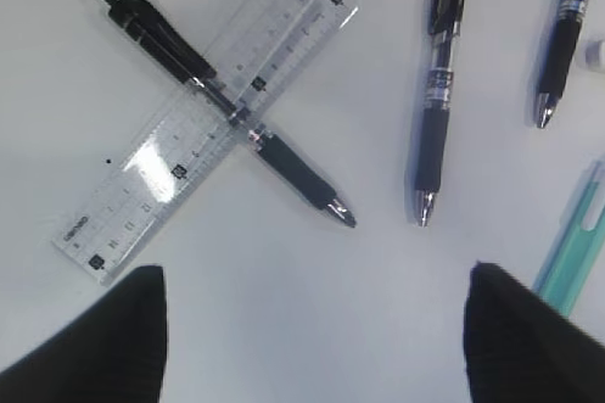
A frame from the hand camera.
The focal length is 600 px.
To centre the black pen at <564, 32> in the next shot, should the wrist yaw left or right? right
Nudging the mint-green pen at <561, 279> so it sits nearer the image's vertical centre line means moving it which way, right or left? left
